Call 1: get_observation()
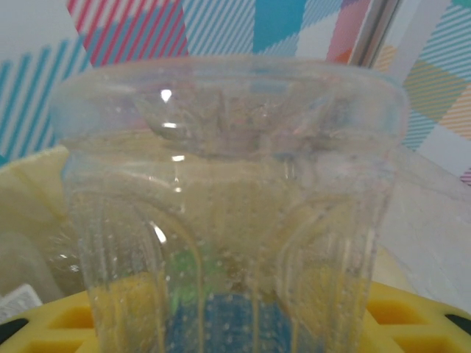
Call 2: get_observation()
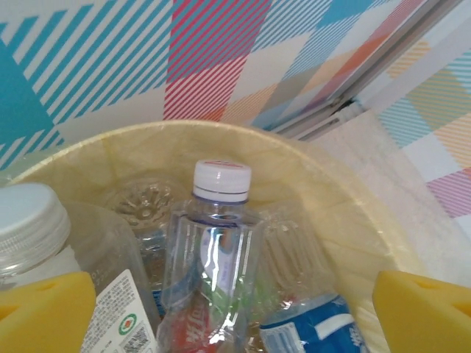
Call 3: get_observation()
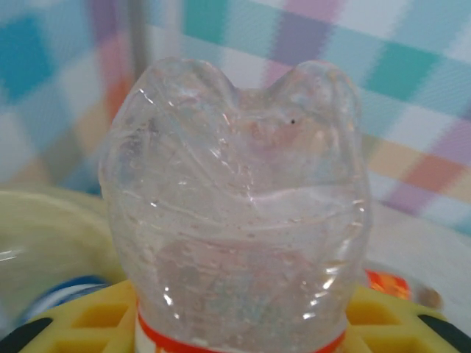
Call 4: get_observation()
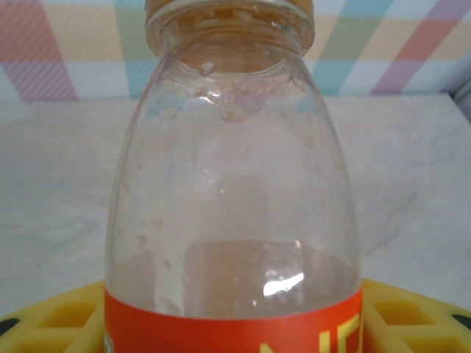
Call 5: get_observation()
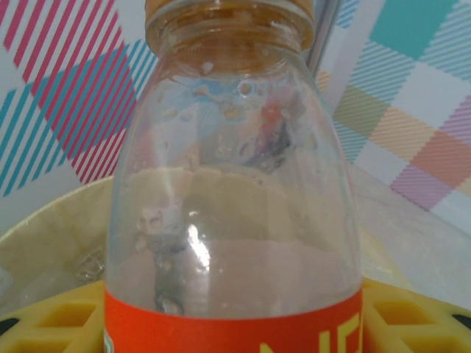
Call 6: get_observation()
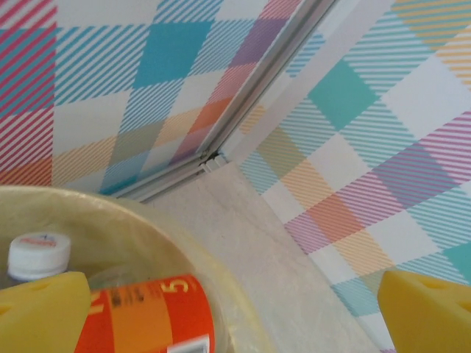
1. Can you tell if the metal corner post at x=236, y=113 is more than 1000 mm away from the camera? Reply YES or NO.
NO.
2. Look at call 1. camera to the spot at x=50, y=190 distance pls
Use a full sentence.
The photo places the spot at x=50, y=190 at a depth of 205 mm.
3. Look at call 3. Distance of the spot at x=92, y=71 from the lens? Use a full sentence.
From the lens, the spot at x=92, y=71 is about 483 mm away.
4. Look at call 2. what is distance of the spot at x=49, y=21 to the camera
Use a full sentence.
The photo places the spot at x=49, y=21 at a depth of 133 mm.
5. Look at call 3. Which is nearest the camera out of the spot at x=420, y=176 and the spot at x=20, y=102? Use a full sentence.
Of the spot at x=420, y=176 and the spot at x=20, y=102, nearest the camera position is the spot at x=20, y=102.
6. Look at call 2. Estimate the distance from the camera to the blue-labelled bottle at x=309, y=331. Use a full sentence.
Judging by eye, the blue-labelled bottle at x=309, y=331 is 170 mm from the camera.
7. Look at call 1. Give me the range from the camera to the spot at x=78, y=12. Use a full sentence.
The photo places the spot at x=78, y=12 at a depth of 186 mm.
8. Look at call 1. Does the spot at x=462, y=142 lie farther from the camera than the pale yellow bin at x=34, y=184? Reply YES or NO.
YES.
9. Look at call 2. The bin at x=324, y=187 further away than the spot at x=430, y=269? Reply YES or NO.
NO.
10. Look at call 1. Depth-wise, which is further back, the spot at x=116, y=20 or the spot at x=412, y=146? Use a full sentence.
Between the spot at x=116, y=20 and the spot at x=412, y=146, the greater distance from the camera belongs to the spot at x=412, y=146.
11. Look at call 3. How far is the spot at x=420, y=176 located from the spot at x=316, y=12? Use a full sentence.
The distance of the spot at x=420, y=176 from the spot at x=316, y=12 is about 401 mm.
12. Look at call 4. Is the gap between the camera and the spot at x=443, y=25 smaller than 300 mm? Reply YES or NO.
NO.
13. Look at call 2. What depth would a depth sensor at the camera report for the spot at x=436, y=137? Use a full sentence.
The distance between the lens and the spot at x=436, y=137 is 546 mm.
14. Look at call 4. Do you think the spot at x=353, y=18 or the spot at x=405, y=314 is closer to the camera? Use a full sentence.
Of the two, the spot at x=353, y=18 and the spot at x=405, y=314, the one nearest the camera is the spot at x=405, y=314.
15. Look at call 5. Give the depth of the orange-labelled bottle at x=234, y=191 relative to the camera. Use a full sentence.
The z-distance from the camera to the orange-labelled bottle at x=234, y=191 is 61 mm.
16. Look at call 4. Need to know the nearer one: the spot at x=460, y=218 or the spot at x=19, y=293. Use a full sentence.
Looking at the spot at x=460, y=218 and the spot at x=19, y=293, what sits nearer the lens is the spot at x=19, y=293.
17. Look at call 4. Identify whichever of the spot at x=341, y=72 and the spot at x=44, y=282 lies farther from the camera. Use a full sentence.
For the spot at x=341, y=72 versus the spot at x=44, y=282, the deeper object is the spot at x=341, y=72.
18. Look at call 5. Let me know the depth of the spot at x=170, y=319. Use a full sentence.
From the lens, the spot at x=170, y=319 is about 50 mm away.
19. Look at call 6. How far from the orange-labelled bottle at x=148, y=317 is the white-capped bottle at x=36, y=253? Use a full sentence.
The white-capped bottle at x=36, y=253 and the orange-labelled bottle at x=148, y=317 sit about 77 mm from each other.
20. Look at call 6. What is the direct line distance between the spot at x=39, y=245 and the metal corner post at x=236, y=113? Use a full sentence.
The Euclidean distance from the spot at x=39, y=245 to the metal corner post at x=236, y=113 measures 493 mm.
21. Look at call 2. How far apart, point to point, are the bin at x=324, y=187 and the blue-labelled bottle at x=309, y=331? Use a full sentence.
The blue-labelled bottle at x=309, y=331 lies at a distance from the bin at x=324, y=187 of about 90 mm.
